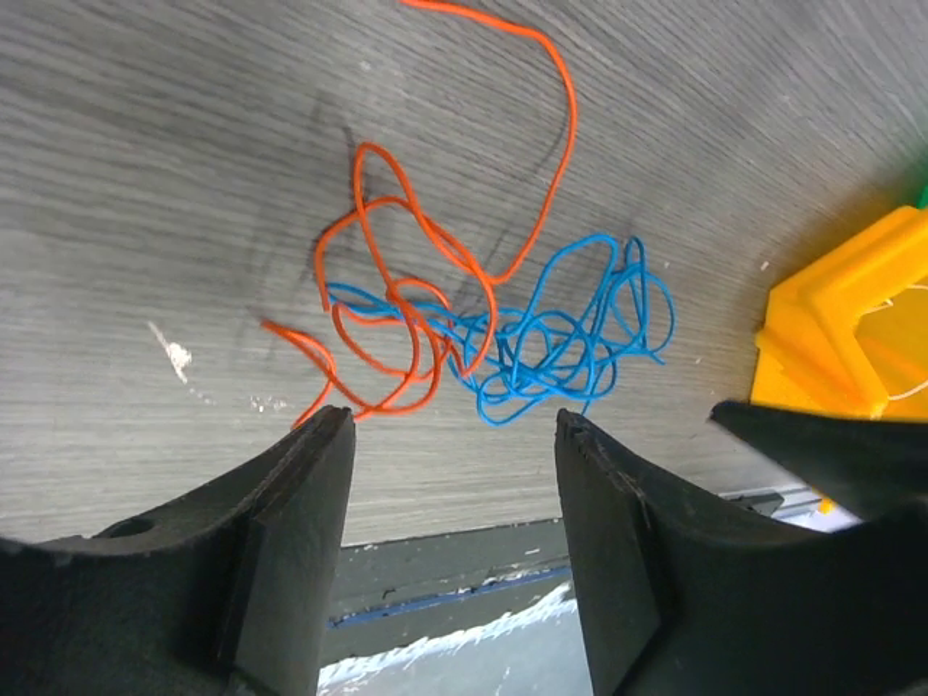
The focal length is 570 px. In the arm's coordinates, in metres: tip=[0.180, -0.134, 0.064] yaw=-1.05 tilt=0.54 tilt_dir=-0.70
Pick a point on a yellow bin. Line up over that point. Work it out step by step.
Yellow bin: at (843, 340)
Going straight down, the gripper lands at: (370, 311)
Gap right in the picture ~ 0.217 m
Gap up in the picture ~ -0.060 m
Picture right, in the arm's axes = (cos(yaw), sin(yaw)) = (cos(-1.05), sin(-1.05)) = (0.498, -0.867)
Picture up, in the arm's axes = (-sin(yaw), cos(yaw)) = (0.867, 0.498)
Move = gap right * picture right + gap up * picture up = 0.217 * (0.498, -0.867) + (-0.060) * (0.867, 0.498) = (0.056, -0.218) m
New position = tip + move = (0.180, -0.134) + (0.056, -0.218) = (0.236, -0.352) m
Distance to move = sqrt(0.056**2 + (-0.218)**2) = 0.225 m
Lined up before the move (within 0.02 m)? 0.225 >= 0.02, so no
